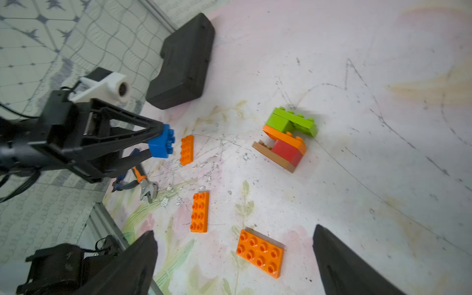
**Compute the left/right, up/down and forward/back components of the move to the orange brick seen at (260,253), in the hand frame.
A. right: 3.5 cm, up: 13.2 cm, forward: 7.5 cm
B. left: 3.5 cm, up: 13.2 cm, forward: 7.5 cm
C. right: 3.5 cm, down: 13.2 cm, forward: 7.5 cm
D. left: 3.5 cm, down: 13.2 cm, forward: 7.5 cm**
C

